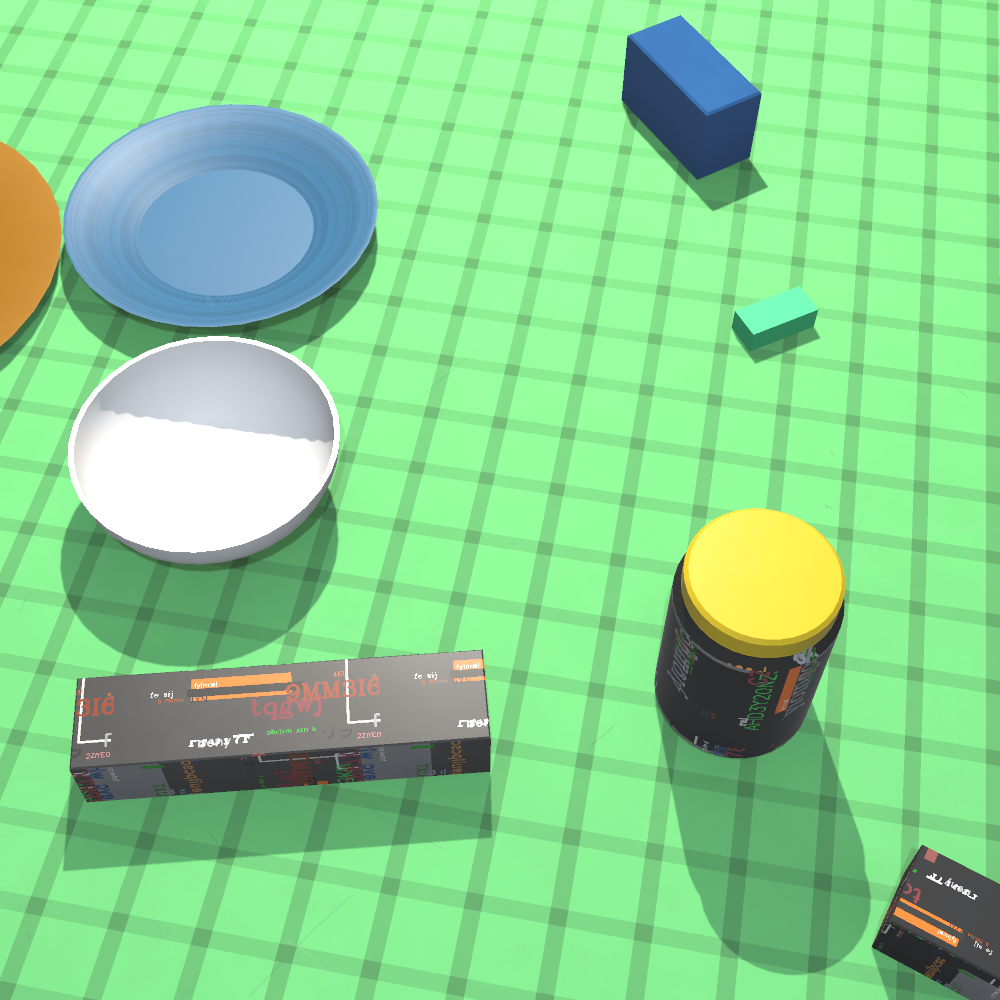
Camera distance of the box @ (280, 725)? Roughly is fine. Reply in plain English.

The box @ (280, 725) appears at a camera distance of 704 mm.

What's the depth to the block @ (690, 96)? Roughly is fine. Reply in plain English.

Judging by eye, the block @ (690, 96) is 935 mm from the camera.

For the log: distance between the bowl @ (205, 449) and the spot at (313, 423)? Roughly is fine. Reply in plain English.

distance from the bowl @ (205, 449) to the spot at (313, 423) is roughly 66 mm

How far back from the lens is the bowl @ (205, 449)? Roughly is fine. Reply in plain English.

From where the picture was taken, the bowl @ (205, 449) is about 839 mm away.

